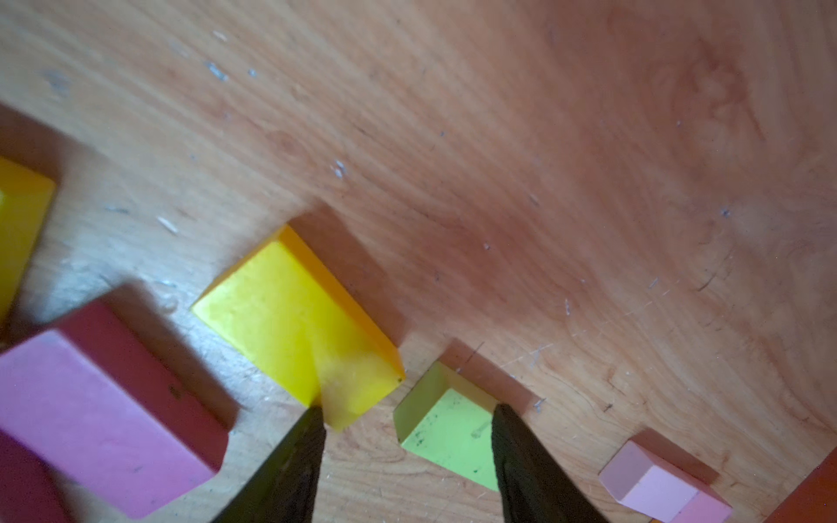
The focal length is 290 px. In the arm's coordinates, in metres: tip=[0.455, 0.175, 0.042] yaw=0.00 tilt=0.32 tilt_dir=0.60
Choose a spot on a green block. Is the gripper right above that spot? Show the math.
Green block: pixel (443, 415)
Spot straight below the gripper: (396, 372)
Offset right in the image ≈ 0.015 m
Offset up in the image ≈ -0.010 m
Image right, in the arm's axes = (cos(yaw), sin(yaw)) = (cos(0.00), sin(0.00)) = (1.000, 0.000)
Image up, in the arm's axes = (-sin(yaw), cos(yaw)) = (0.000, 1.000)
Move = offset right · image right + offset up · image up = 0.015 · (1.000, 0.000) + (-0.010) · (0.000, 1.000) = (0.015, -0.010) m
New position = tip + move = (0.455, 0.175) + (0.015, -0.010) = (0.470, 0.165) m
Distance to move = √(0.015² + (-0.010)²) = 0.018 m
Lined up (within 0.02 m)? 0.018 < 0.02, so yes
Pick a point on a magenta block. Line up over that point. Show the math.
Magenta block: pixel (94, 405)
Spot straight below the gripper: (396, 372)
Offset right in the image ≈ -0.086 m
Offset up in the image ≈ 0.017 m, ignoring height (the point only appears below the landing spot because of the viewpoint)
Image right, in the arm's axes = (cos(yaw), sin(yaw)) = (cos(0.00), sin(0.00)) = (1.000, 0.000)
Image up, in the arm's axes = (-sin(yaw), cos(yaw)) = (0.000, 1.000)
Move = offset right · image right + offset up · image up = -0.086 · (1.000, 0.000) + 0.017 · (0.000, 1.000) = (-0.086, 0.017) m
New position = tip + move = (0.455, 0.175) + (-0.086, 0.017) = (0.369, 0.192) m
Distance to move = √((-0.086)² + 0.017²) = 0.088 m
Already lined up (within 0.02 m)? 0.088 ≥ 0.02, so no
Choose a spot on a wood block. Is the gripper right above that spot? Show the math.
Wood block: pixel (643, 482)
Spot straight below the gripper: (396, 372)
Offset right in the image ≈ 0.135 m
Offset up in the image ≈ -0.079 m
Image right, in the arm's axes = (cos(yaw), sin(yaw)) = (cos(0.00), sin(0.00)) = (1.000, 0.000)
Image up, in the arm's axes = (-sin(yaw), cos(yaw)) = (0.000, 1.000)
Move = offset right · image right + offset up · image up = 0.135 · (1.000, 0.000) + (-0.079) · (0.000, 1.000) = (0.135, -0.079) m
New position = tip + move = (0.455, 0.175) + (0.135, -0.079) = (0.590, 0.096) m
Distance to move = √(0.135² + (-0.079)²) = 0.156 m
Lined up (within 0.02 m)? 0.156 ≥ 0.02, so no
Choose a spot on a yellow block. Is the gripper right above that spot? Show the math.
Yellow block: pixel (277, 306)
Spot straight below the gripper: (396, 372)
Offset right in the image ≈ -0.037 m
Offset up in the image ≈ 0.040 m
Image right, in the arm's axes = (cos(yaw), sin(yaw)) = (cos(0.00), sin(0.00)) = (1.000, 0.000)
Image up, in the arm's axes = (-sin(yaw), cos(yaw)) = (0.000, 1.000)
Move = offset right · image right + offset up · image up = -0.037 · (1.000, 0.000) + 0.040 · (0.000, 1.000) = (-0.037, 0.040) m
New position = tip + move = (0.455, 0.175) + (-0.037, 0.040) = (0.418, 0.215) m
Distance to move = √((-0.037)² + 0.040²) = 0.054 m
Lined up (within 0.02 m)? 0.054 ≥ 0.02, so no
